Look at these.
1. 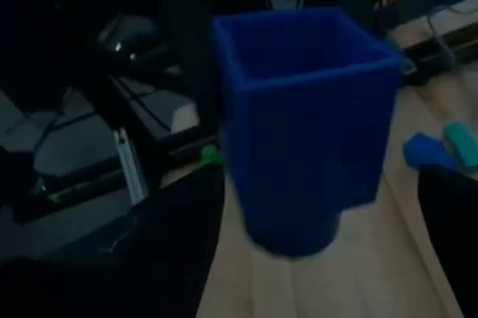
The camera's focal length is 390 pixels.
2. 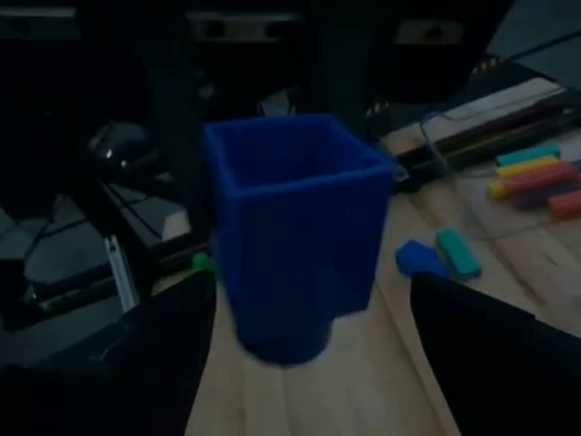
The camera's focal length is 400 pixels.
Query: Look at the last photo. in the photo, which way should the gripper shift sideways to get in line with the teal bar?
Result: Right
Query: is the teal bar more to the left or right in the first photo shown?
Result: Right
